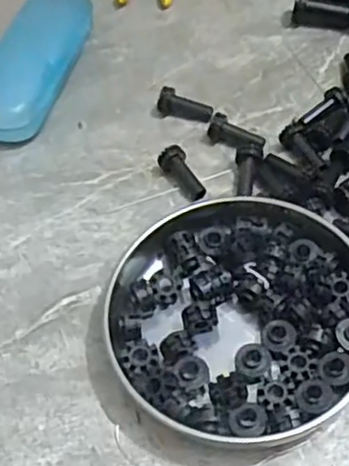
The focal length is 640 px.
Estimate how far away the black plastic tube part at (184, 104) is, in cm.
44.3
